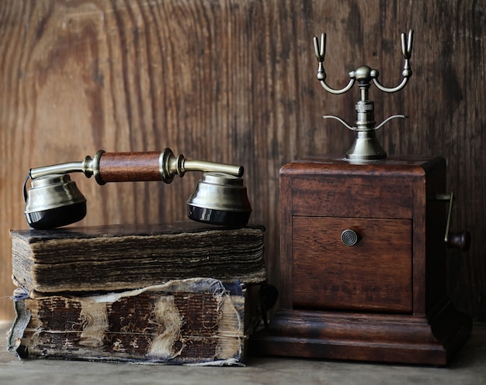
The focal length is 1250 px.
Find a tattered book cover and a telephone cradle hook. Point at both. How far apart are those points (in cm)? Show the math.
Tattered book cover: at (137, 324), depth ≈ 122.6 cm
Telephone cradle hook: at (365, 105), depth ≈ 126.5 cm
Offset in the image plane ≈ 31.5 cm
Depth offset = 126.5 - 122.6 = 3.9 cm
Total distance = √(offset in the image plane² + depth offset²) = √(31.5² + 3.9²) = 31.7 cm
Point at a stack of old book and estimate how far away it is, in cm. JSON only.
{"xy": [137, 292], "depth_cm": 122.1}
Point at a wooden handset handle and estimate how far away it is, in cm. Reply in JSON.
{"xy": [134, 167], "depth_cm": 127.4}
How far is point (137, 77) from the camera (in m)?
1.431
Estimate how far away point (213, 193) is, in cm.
124.9
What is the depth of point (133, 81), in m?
1.433
